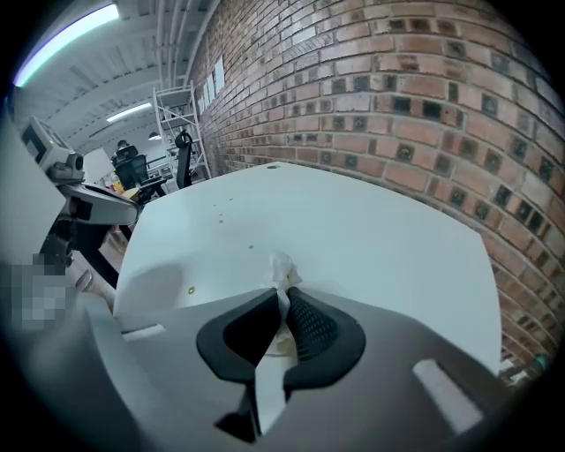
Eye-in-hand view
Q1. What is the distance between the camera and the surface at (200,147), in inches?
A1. I'd estimate 72.3 in.

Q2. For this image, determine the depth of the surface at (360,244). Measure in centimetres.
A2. Its depth is about 16.4 cm.

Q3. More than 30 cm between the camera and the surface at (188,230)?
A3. No.

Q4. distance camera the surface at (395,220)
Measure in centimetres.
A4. 20.3 cm.

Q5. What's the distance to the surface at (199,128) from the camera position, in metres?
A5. It's roughly 1.693 m from the lens.

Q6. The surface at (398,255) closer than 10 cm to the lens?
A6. No.

